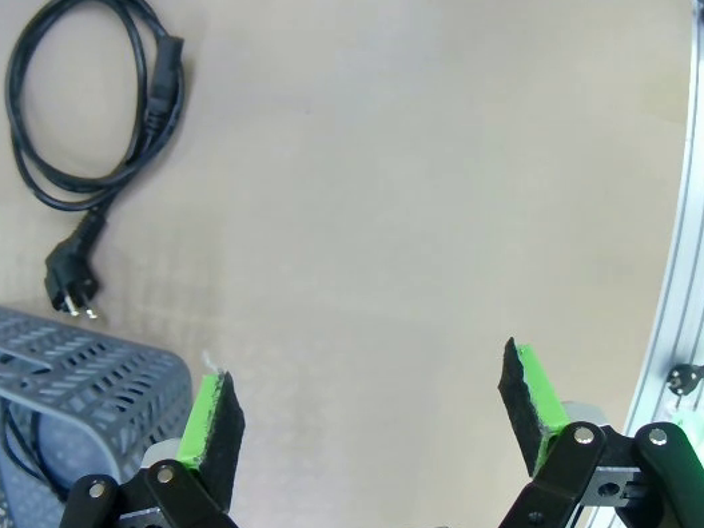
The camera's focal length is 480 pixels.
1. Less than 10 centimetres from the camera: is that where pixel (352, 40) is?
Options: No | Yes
No
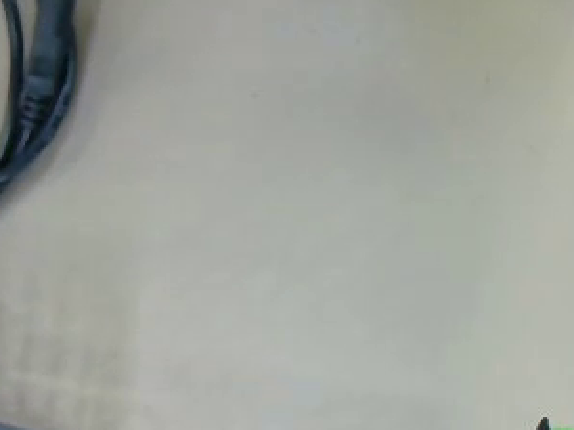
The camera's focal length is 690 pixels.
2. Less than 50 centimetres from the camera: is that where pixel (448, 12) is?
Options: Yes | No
Yes
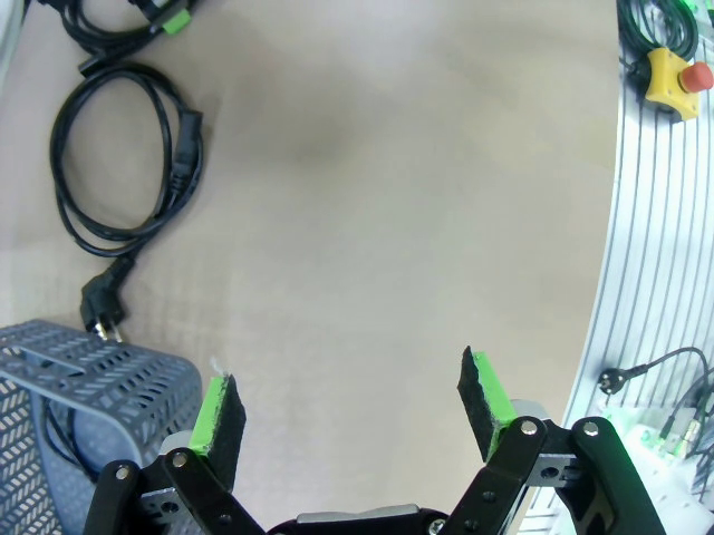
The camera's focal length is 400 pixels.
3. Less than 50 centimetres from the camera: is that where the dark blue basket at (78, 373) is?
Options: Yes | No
Yes
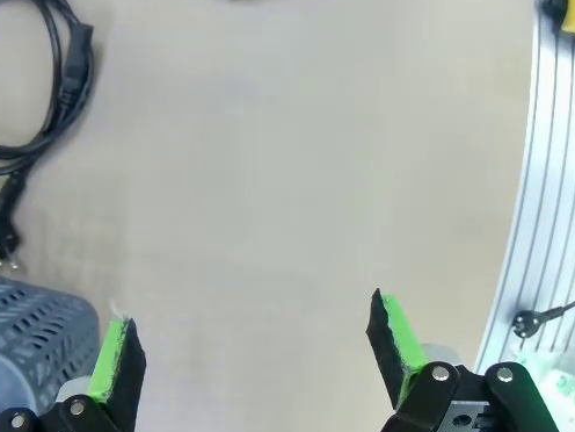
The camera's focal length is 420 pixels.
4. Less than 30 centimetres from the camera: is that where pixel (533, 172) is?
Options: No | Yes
No
